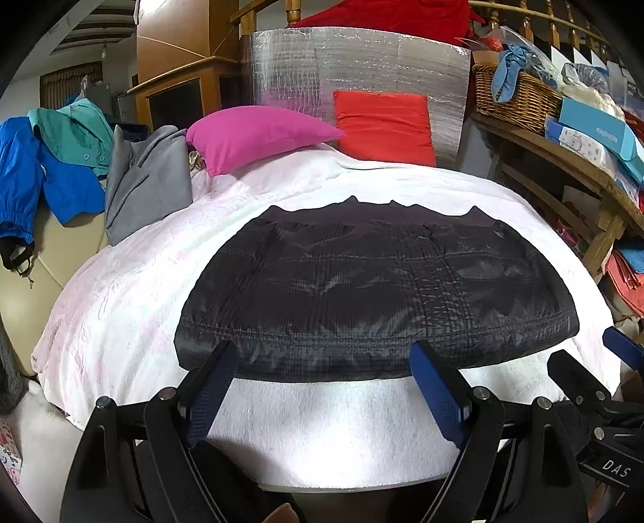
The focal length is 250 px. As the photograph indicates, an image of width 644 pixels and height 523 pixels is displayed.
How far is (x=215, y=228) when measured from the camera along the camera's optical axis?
1.424ft

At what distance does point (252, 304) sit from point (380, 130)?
0.86 meters

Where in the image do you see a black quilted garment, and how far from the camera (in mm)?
(373,293), 227 mm

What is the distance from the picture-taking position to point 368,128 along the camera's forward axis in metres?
0.80

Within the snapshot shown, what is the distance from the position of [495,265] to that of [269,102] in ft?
3.54

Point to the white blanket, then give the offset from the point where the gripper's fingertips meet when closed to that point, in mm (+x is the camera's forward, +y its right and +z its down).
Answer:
[120, 297], offset (186, -343, 0)

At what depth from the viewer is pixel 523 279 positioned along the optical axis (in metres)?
0.24

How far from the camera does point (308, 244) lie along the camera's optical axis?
311 mm

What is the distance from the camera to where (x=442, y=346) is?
0.19m

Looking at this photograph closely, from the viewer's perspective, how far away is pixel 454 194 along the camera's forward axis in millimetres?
558

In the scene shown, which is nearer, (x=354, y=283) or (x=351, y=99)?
(x=354, y=283)

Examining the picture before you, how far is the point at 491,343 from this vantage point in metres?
0.19

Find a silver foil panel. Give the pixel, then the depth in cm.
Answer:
[355, 68], 74.8 cm

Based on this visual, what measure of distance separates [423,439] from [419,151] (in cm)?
92.5

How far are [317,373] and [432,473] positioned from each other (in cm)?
15.5

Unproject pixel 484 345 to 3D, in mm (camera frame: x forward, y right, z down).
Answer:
(192, 155, 66)

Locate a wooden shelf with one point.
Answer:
(563, 161)

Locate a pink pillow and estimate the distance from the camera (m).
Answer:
[257,136], 0.511 m

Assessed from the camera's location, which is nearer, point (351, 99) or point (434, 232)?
point (434, 232)

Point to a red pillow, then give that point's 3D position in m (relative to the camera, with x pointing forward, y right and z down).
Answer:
(384,124), at (0.799, 0.240, -0.588)

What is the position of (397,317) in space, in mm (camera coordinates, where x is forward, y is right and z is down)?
(204, 64, 35)

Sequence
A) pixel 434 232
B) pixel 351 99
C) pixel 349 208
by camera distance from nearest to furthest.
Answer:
pixel 434 232 → pixel 349 208 → pixel 351 99

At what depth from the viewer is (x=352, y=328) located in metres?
0.20
